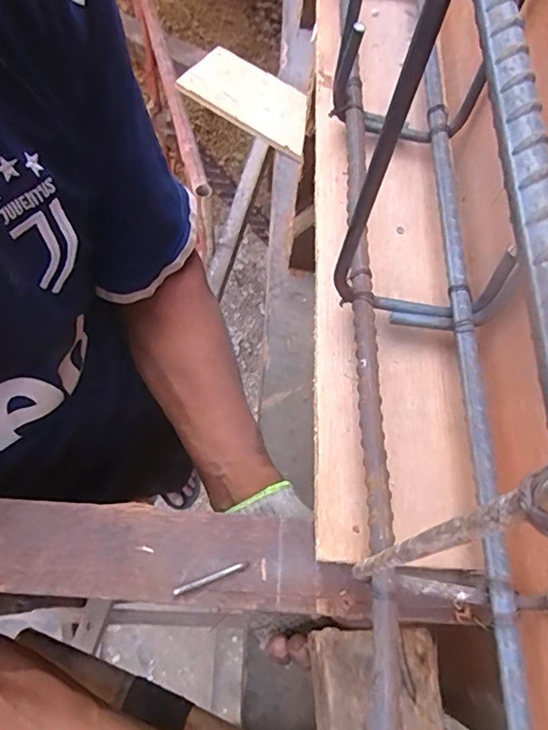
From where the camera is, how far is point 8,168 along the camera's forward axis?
0.236m

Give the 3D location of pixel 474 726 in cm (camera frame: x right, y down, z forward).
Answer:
(14.2, 25.5, 37.4)

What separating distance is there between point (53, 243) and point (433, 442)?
9.29 inches

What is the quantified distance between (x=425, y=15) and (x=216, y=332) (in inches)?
11.76

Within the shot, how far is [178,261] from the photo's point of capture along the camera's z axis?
42.3cm

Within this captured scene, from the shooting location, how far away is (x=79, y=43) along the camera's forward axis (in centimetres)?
25.0

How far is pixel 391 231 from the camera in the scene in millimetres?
362

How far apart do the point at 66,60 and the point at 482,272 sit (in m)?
0.256

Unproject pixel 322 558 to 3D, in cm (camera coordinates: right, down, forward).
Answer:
(2.5, 10.3, 28.1)

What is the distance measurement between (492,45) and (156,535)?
0.265 metres

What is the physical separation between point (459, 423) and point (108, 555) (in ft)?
0.697

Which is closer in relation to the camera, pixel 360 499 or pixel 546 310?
pixel 546 310

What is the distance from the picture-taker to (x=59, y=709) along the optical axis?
32.1 cm

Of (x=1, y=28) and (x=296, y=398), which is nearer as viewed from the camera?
(x=1, y=28)

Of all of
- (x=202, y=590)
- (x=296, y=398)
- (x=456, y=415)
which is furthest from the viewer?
(x=296, y=398)

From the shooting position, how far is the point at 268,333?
23.50 inches

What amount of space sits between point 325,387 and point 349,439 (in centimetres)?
3.5

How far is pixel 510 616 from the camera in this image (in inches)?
9.45

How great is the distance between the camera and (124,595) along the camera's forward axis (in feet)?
0.925

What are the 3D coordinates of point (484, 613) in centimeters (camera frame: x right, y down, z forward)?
(11.3, 13.4, 28.6)

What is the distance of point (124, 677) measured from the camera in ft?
1.476

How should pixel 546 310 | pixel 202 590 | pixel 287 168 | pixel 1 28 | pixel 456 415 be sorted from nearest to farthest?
1. pixel 546 310
2. pixel 1 28
3. pixel 202 590
4. pixel 456 415
5. pixel 287 168

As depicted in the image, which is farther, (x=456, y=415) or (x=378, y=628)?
(x=456, y=415)
